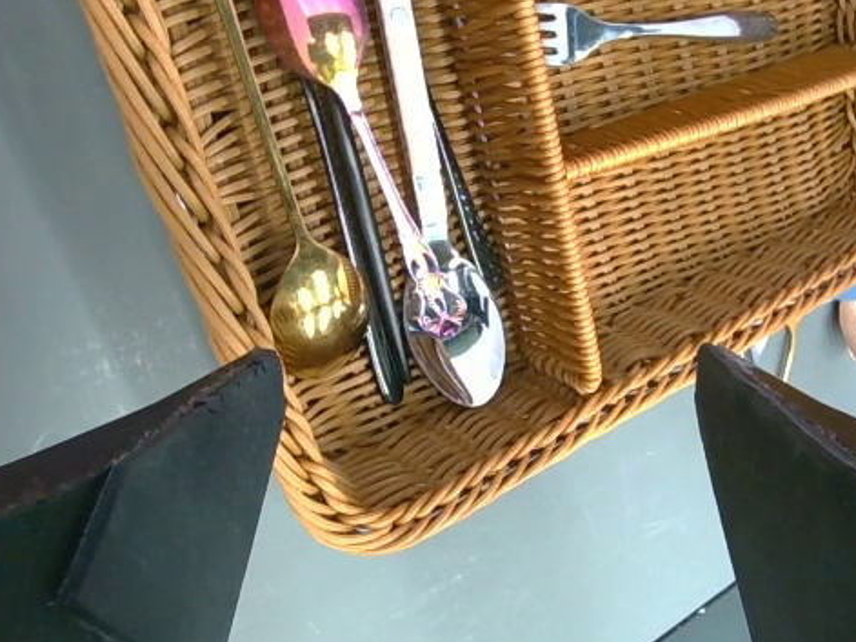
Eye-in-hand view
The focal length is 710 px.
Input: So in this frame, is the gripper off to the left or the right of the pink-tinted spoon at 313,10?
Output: Right.
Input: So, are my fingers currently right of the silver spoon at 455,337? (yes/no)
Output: Yes.
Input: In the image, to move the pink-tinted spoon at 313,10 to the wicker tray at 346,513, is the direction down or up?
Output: Down.
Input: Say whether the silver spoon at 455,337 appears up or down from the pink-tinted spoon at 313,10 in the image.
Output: Down.
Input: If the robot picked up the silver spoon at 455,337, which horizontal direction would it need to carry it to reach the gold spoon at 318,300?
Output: Left.
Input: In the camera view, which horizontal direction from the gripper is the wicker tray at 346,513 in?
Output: Left.
